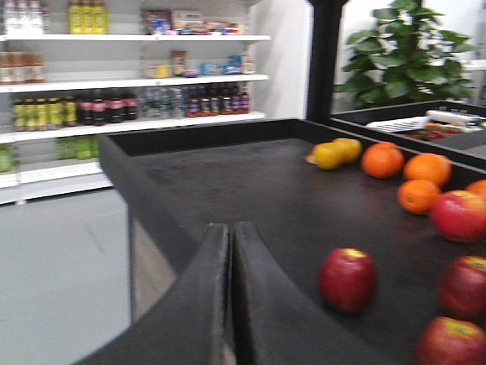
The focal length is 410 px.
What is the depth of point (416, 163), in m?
0.98
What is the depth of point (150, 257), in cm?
105.5
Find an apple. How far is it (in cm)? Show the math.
Pixel: (346, 274)
Endpoints: (347, 247), (347, 313)
Apparent size = 313 - 247 = 66 px
Real size ≈ 8.1 cm
Depth = focal length · real size / apparent size = 410 · 8.1 / 66 = 50.3 cm
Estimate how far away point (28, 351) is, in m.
1.38
